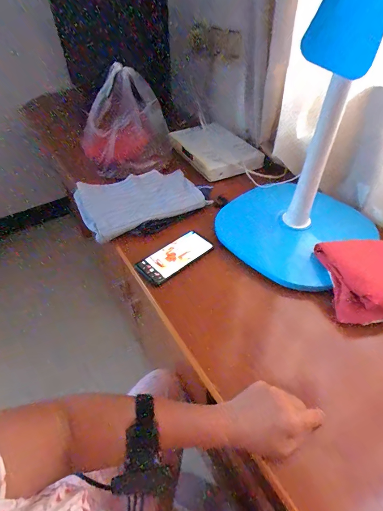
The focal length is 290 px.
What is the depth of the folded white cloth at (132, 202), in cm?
72.4
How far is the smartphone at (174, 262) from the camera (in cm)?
60.0
